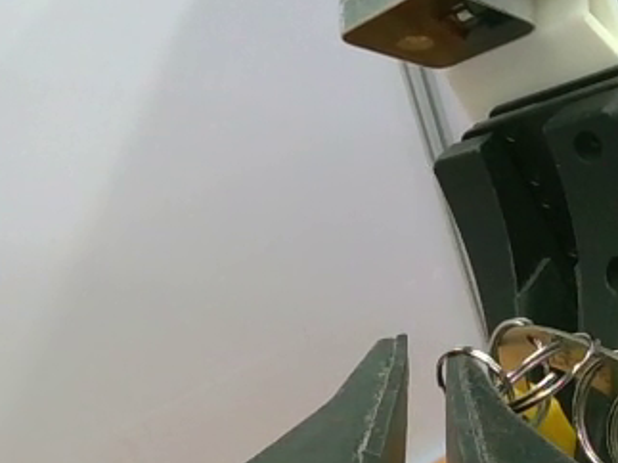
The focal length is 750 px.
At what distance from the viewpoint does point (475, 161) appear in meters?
0.206

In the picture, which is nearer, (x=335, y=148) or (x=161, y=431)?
(x=161, y=431)

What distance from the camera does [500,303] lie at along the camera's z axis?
0.209 meters

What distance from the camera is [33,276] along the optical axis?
0.812 m

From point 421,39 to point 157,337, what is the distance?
28.11 inches

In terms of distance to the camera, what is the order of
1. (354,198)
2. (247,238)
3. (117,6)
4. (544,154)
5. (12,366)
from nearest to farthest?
(544,154), (12,366), (117,6), (247,238), (354,198)

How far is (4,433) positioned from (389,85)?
61.1 cm

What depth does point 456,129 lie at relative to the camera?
100.7 centimetres

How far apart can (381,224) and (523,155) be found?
2.604 ft

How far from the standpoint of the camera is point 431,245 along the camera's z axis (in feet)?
3.396

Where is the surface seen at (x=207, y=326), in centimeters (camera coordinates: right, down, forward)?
(-11.5, 11.0, 89.1)

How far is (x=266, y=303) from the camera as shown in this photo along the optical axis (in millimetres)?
925

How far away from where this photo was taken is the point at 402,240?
1015mm

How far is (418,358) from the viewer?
1.022m

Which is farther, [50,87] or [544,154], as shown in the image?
[50,87]

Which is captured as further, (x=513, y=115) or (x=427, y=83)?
(x=427, y=83)

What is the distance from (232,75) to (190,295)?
0.857ft

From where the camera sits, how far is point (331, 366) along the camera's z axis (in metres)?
0.962

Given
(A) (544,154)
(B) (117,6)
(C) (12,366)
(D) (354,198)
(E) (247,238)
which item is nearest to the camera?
(A) (544,154)

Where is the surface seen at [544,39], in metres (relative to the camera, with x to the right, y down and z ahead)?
(0.062, -0.051, 0.194)

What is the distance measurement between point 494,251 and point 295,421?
0.767 m

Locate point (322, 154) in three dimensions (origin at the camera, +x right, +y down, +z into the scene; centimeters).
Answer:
(1.9, -9.7, 96.0)

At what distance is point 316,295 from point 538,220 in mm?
755
